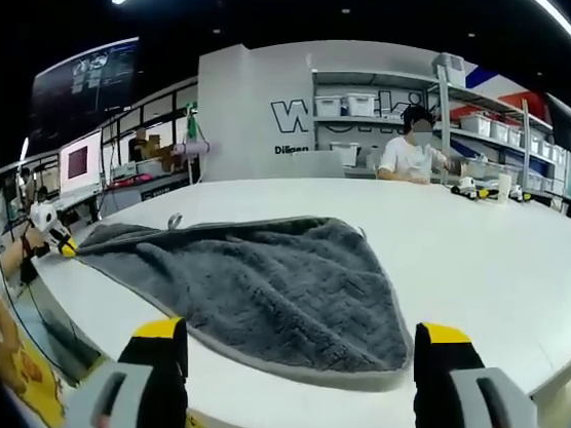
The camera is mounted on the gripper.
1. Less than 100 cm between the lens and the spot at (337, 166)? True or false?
False.
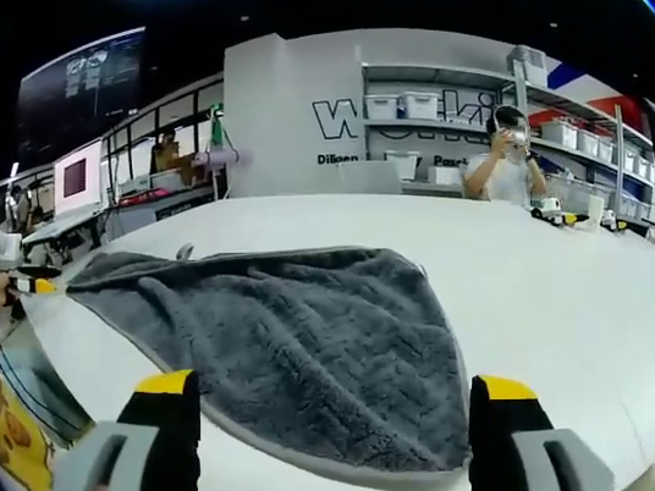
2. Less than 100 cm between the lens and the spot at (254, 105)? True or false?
False.
